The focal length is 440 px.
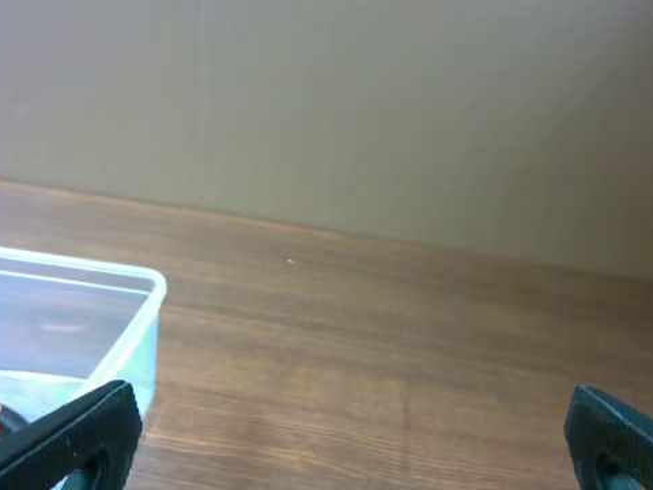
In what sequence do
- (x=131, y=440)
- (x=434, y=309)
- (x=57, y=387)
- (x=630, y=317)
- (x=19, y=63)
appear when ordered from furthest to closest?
(x=19, y=63) → (x=630, y=317) → (x=434, y=309) → (x=57, y=387) → (x=131, y=440)

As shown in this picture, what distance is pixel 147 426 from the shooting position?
0.307 m

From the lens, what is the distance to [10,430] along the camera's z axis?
27.5 centimetres

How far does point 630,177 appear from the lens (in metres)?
0.569

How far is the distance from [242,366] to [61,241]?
291 millimetres

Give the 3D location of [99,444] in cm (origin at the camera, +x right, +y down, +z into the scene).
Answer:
(-4.2, 3.7, 8.3)

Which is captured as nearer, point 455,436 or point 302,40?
point 455,436

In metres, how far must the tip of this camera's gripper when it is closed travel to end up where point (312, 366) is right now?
0.294

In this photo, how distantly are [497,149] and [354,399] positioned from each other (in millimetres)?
389

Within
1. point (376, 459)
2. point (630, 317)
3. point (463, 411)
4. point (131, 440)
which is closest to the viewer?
point (131, 440)

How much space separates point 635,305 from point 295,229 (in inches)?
18.52

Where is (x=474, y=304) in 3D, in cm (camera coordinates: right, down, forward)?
(17.4, 7.0, 50.9)

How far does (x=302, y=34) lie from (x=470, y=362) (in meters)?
0.418

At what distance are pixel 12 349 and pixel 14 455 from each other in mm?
322

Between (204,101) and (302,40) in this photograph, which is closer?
(302,40)

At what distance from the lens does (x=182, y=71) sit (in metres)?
0.563

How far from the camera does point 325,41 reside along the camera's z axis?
0.532 metres

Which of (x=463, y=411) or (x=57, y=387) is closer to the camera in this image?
(x=57, y=387)

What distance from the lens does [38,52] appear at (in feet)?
1.865

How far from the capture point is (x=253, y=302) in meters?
0.455

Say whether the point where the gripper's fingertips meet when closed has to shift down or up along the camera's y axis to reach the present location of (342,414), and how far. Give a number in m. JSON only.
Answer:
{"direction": "down", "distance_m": 0.095}

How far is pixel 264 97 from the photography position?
568 millimetres

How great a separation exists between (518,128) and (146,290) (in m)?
0.485

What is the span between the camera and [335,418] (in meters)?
0.332

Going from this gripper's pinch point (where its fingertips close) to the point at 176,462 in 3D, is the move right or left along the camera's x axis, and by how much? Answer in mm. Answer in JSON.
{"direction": "left", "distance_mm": 101}

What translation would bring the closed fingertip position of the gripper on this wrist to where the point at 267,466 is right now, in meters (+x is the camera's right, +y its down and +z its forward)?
(-0.044, 0.110, 0.196)

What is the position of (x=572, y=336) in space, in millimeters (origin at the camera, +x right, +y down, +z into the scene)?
(273, 102, 473)
